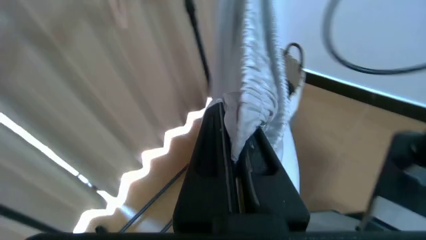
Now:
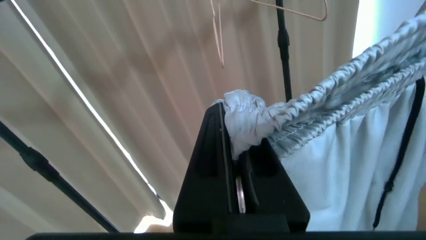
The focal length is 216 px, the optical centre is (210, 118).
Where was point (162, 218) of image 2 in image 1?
[104, 207]
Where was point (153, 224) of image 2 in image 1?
[96, 217]
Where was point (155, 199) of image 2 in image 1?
[91, 191]
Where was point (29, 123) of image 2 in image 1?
out of view
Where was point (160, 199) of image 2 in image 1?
[98, 190]
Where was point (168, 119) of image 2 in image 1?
[87, 103]
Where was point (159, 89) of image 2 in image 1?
[68, 72]
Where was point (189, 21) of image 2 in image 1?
out of view
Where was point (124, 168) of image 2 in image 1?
[46, 165]
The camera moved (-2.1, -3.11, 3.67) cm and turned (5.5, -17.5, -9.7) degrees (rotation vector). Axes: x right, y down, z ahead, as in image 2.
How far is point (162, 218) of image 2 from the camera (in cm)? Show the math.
Same point in image 1: (104, 207)
Lens distortion: small
Corrected for the turn = (104, 207) rotated by (-5.5, 17.5, 9.7) degrees = (161, 209)
Disparity in y = 209 - 218 = -9 px, too small to triangulate
Estimated depth ~ 112.6 cm
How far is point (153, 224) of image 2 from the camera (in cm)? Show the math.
Same point in image 1: (96, 217)
Lens distortion: small
Corrected for the turn = (96, 217) rotated by (-5.5, 17.5, 9.7) degrees = (152, 216)
Disparity in y = 216 - 224 = -8 px, too small to triangulate
Estimated depth ~ 113.1 cm
